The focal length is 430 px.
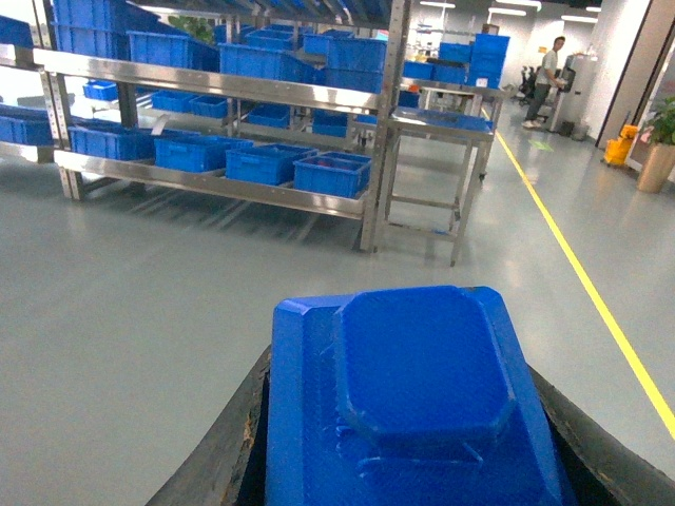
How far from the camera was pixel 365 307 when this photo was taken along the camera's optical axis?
71mm

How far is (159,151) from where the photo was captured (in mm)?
2420

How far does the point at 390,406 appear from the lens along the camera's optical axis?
6.2cm

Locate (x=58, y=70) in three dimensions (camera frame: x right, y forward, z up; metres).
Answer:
(-1.518, 2.236, 1.020)

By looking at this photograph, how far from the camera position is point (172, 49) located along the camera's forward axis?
6.881 feet

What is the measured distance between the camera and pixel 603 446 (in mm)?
68

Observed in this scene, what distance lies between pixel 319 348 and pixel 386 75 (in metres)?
2.19

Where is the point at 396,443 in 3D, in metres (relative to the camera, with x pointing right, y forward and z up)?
(0.007, 0.061, -0.026)

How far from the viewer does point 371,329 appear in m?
0.07

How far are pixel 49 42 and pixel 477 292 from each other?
298.6 centimetres

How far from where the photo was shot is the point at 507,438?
67mm

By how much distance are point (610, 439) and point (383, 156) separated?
225.1 cm

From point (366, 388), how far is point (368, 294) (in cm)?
1.6

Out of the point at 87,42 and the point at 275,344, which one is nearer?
the point at 275,344

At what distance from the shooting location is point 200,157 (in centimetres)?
240.8

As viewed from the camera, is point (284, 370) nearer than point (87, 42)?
Yes

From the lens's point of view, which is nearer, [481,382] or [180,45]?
[481,382]
